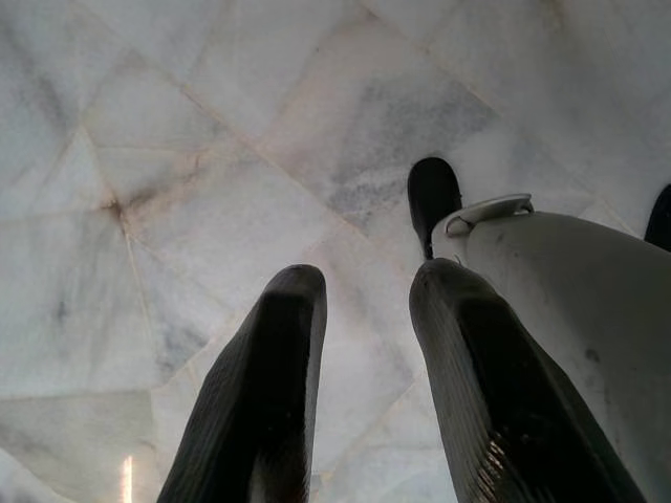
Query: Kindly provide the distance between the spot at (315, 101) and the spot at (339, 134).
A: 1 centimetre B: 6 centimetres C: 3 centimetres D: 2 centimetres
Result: B
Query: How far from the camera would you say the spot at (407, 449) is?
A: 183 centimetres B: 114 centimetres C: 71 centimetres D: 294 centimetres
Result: C
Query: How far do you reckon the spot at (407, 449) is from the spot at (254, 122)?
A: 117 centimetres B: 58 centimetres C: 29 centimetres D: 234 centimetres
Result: B
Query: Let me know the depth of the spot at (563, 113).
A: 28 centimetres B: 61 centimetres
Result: B
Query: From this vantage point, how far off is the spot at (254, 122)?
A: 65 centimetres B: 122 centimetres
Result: A
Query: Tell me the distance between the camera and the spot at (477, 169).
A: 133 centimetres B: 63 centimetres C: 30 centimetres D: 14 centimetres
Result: B
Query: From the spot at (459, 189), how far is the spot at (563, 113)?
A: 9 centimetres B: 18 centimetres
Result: B
